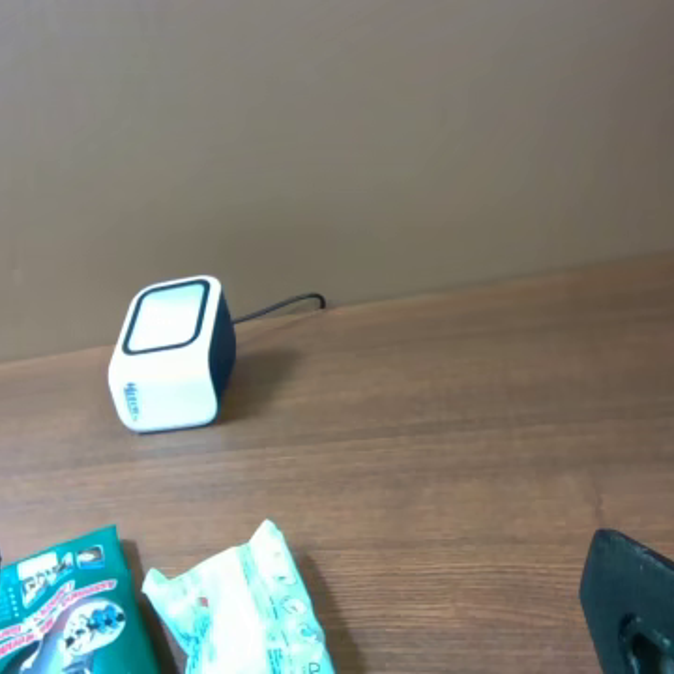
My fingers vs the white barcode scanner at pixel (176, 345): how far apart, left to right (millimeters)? left: 95 millimeters
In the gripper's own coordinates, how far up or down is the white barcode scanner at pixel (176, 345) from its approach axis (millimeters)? down: 142 millimeters
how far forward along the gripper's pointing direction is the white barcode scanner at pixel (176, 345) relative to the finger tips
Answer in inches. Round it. 15 inches
